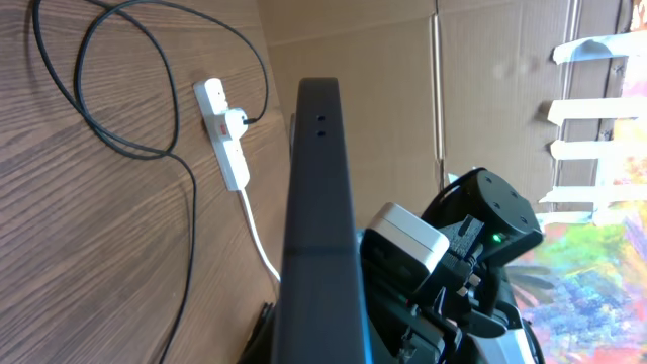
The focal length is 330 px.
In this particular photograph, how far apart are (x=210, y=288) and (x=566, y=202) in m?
0.974

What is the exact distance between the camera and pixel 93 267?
35.0cm

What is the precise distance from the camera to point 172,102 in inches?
19.66

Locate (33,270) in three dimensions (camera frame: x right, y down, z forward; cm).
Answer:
(-26.2, 7.9, 29.4)

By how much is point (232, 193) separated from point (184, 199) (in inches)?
5.73

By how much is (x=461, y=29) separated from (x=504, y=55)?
0.125m

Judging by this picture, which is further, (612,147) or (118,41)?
(612,147)

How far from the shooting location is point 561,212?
3.119 ft

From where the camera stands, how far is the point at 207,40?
61.2cm

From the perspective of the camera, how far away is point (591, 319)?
3.624ft

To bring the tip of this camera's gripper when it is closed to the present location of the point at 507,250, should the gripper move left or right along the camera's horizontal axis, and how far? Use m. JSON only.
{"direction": "right", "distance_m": 0.145}

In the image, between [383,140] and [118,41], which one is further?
[383,140]

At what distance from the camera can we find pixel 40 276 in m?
0.299

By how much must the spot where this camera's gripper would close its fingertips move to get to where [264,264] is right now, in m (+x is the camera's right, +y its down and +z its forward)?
(-0.137, 0.153, 0.657)

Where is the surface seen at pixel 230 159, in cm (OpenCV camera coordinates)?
(-17.3, -4.3, 60.8)

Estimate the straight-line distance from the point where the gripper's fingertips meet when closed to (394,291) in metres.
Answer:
0.133

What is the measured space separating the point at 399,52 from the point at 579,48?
419mm

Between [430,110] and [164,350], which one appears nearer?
[164,350]

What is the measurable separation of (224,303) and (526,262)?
3.089 feet

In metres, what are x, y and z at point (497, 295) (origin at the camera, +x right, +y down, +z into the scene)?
(0.149, 0.097, 0.280)

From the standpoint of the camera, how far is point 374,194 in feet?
3.392

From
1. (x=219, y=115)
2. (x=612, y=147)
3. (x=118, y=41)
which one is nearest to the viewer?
(x=118, y=41)

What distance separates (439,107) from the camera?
2.909 ft

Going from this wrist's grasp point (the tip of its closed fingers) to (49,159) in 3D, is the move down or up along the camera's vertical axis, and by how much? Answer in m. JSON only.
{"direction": "up", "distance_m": 0.056}

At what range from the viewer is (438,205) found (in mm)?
270

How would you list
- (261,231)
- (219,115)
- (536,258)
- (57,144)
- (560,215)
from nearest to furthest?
(57,144) < (219,115) < (261,231) < (560,215) < (536,258)

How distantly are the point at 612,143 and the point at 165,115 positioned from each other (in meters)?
1.050
